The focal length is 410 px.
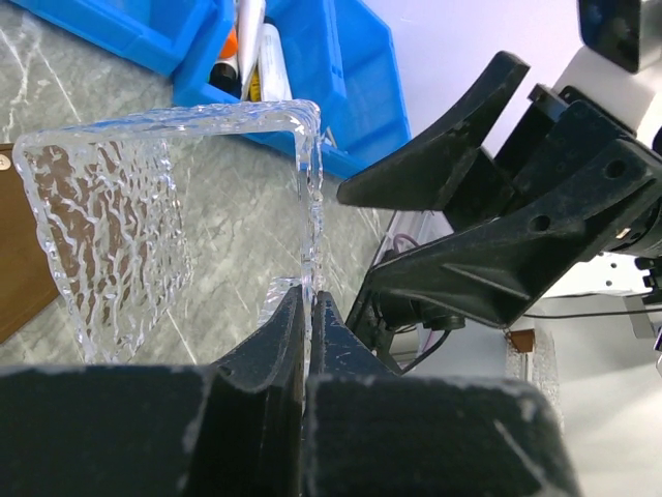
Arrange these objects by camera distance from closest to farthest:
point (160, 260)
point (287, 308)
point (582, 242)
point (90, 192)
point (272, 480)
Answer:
point (272, 480) → point (287, 308) → point (90, 192) → point (582, 242) → point (160, 260)

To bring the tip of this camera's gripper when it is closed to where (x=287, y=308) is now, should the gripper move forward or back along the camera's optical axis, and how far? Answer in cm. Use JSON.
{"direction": "back", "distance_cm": 3.0}

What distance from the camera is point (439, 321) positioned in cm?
49.3

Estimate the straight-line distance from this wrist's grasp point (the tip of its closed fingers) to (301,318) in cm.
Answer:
3.4

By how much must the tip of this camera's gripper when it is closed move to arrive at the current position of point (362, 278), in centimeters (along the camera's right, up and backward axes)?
(5.3, -2.1, -43.2)

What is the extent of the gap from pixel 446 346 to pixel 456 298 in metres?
0.551

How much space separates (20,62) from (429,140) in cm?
32.8

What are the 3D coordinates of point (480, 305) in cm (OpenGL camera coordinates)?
(7.6, -2.8, -20.4)

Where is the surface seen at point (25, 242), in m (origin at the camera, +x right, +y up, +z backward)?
(-0.202, 0.006, -0.266)

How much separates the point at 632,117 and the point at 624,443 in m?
1.338

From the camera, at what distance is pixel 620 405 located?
106.5cm

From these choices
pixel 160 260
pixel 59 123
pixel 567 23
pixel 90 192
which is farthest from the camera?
pixel 567 23

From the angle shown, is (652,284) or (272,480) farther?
(652,284)

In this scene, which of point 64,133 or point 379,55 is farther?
point 379,55

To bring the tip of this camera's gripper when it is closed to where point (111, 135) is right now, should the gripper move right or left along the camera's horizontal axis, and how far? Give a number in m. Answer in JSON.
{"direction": "left", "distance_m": 0.063}

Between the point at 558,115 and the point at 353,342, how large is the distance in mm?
172

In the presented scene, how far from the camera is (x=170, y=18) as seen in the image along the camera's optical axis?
14.99 inches

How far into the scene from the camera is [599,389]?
1.058 m

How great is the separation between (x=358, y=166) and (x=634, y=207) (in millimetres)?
411

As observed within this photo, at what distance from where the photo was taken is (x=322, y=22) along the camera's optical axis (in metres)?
0.481

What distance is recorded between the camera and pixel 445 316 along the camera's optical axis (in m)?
0.486

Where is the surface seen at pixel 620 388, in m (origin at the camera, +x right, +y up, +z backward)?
(0.749, -0.355, -1.033)

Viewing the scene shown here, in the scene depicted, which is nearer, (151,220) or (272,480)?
(272,480)

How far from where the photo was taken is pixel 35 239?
27.1cm

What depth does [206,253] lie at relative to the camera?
0.400 metres

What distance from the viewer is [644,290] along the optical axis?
1.493ft

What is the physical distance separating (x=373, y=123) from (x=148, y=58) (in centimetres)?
32.7
